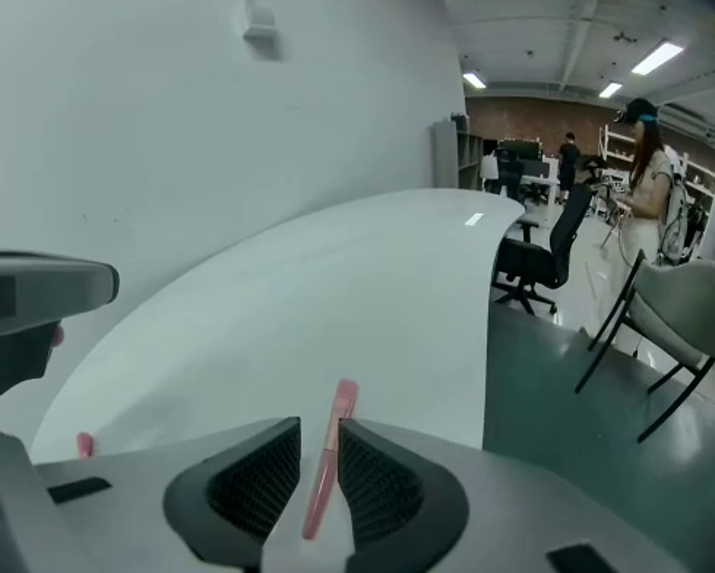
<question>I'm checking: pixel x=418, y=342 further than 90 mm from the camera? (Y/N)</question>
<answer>Y.</answer>
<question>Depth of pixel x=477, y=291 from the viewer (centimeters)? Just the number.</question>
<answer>25.0</answer>
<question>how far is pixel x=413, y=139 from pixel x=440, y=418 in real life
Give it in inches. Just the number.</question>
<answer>50.1</answer>
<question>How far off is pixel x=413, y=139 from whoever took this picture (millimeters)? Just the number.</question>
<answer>1058</answer>
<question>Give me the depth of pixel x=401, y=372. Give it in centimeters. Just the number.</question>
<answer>17.3</answer>
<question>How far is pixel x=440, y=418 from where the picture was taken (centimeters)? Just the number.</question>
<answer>13.6</answer>
